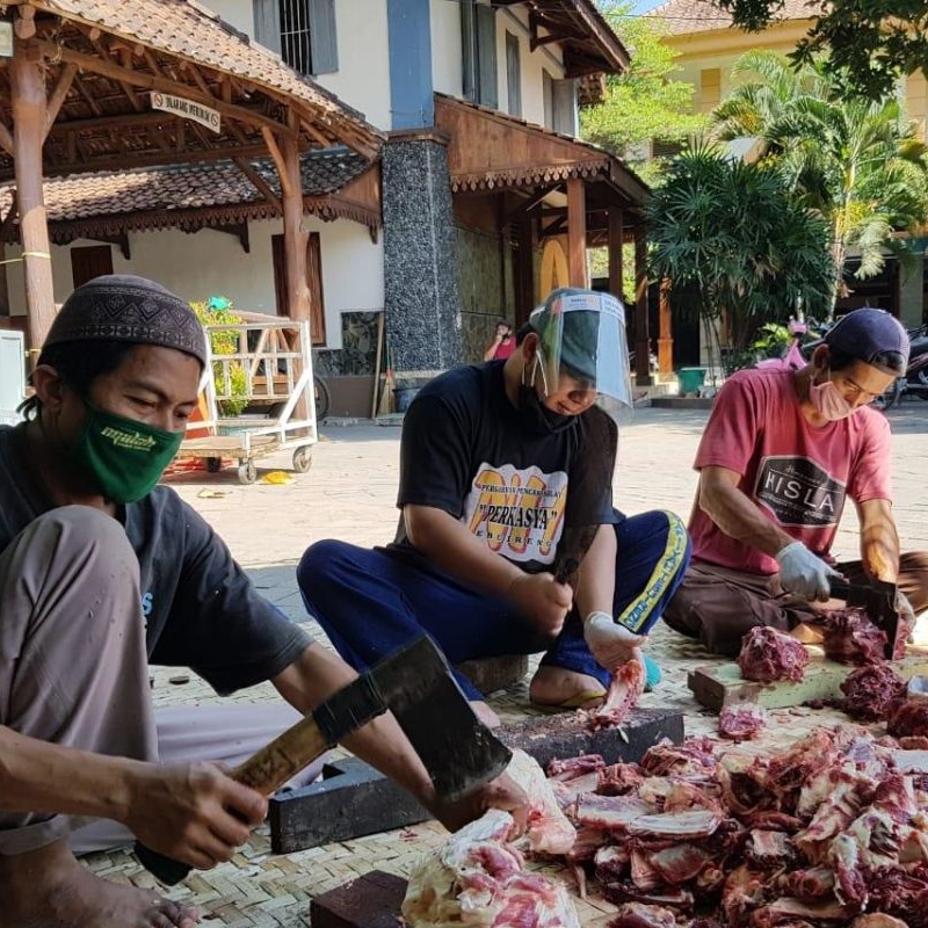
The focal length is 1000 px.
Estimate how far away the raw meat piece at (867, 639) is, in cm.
315.6
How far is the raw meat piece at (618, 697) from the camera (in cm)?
268.4
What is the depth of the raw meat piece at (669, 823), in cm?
203.3
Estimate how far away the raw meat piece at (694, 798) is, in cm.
214.3
